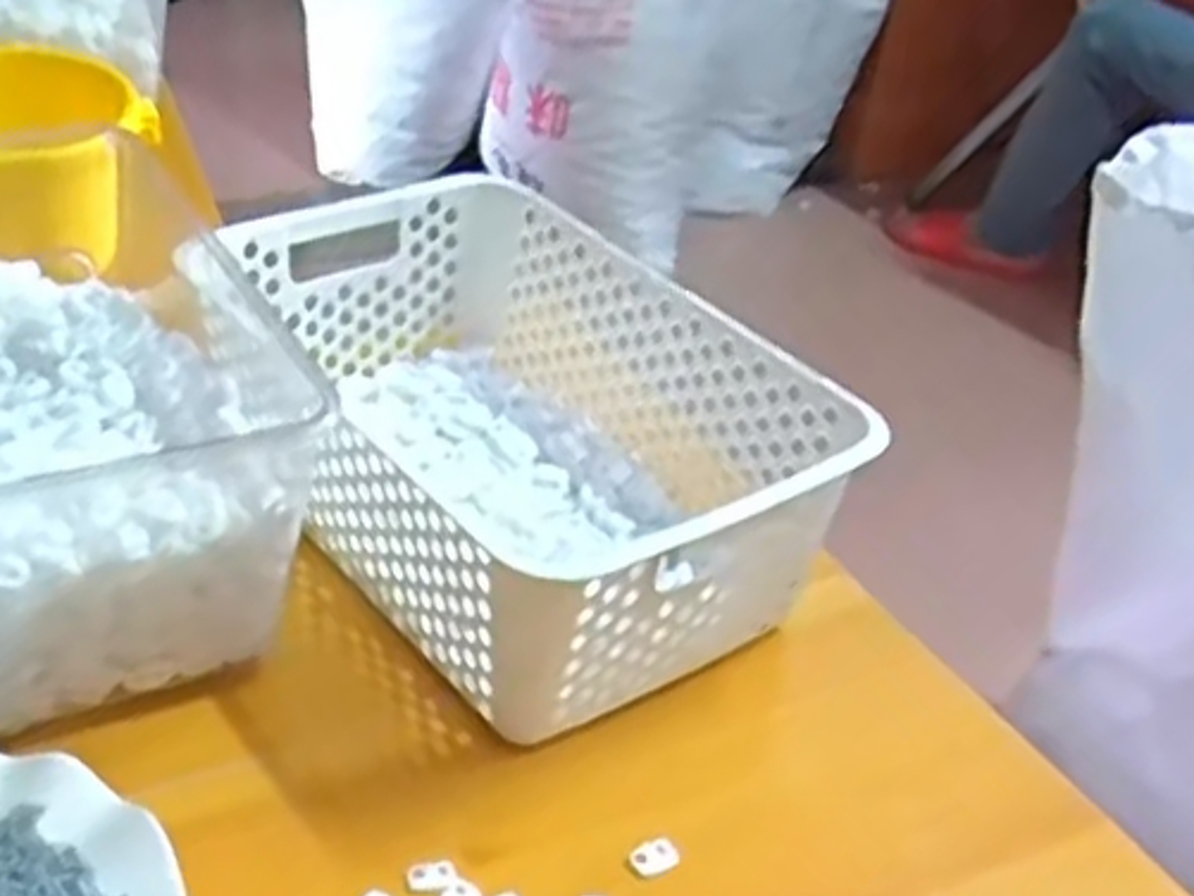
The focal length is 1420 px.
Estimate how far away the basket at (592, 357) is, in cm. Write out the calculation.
Endpoints: (220, 228), (799, 596)
True size: about 33.3 cm
Apparent size = sqrt((799 - 220)^2 + (596 - 228)^2) = 686 px
Depth = focal length * true size / apparent size = 1420 * 33.3 / 686 = 68.9 cm
